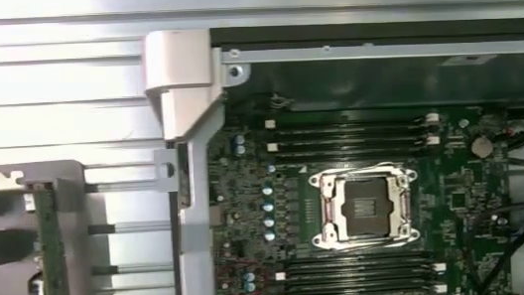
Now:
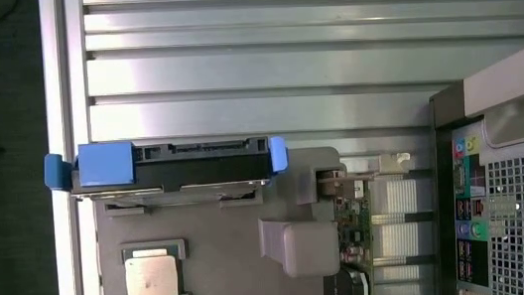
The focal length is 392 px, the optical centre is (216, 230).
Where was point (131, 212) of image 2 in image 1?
out of view
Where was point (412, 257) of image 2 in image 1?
[159, 264]
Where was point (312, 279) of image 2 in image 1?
hidden
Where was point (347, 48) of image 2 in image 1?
[94, 65]
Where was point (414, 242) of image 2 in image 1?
[160, 250]
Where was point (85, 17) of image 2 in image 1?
out of view
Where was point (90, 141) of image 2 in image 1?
out of view
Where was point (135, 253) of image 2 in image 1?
out of view
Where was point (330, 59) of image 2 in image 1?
[77, 75]
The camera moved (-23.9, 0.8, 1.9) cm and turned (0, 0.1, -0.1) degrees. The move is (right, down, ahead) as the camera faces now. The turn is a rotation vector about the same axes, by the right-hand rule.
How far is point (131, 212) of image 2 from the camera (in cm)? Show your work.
In image 1: out of view, so can't triangulate
Depth ≈ 30.3 cm
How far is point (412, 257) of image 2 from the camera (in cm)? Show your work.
In image 1: (159, 264)
Lens distortion: small
With the camera's turn undone = (159, 264) rotated by (0, -0.1, 0.1) degrees = (158, 264)
Shift in x = 158 - 412 = -254 px
Pixels from centre = 158 - 216 = -58 px
Depth = (focal length × move right - pixels from centre × move ahead) / shift = (392 × (-23.9) - (-58) × 1.9) / (-254) = (-9368.8 - (-110.2)) / (-254) = -9258.6 / (-254) = 36.5 cm
